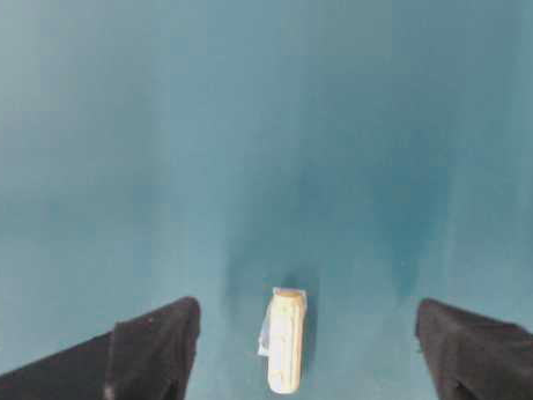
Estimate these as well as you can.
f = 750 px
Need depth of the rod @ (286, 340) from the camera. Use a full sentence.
The z-distance from the camera to the rod @ (286, 340) is 0.153 meters.
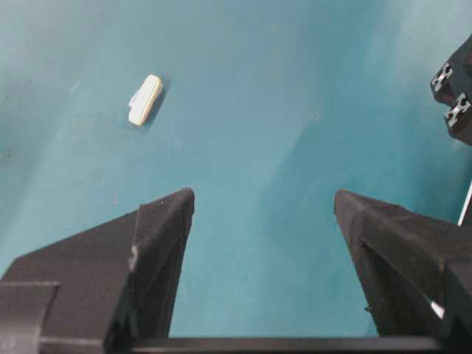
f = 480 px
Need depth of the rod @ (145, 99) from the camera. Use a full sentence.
The z-distance from the camera to the rod @ (145, 99) is 0.212 meters.
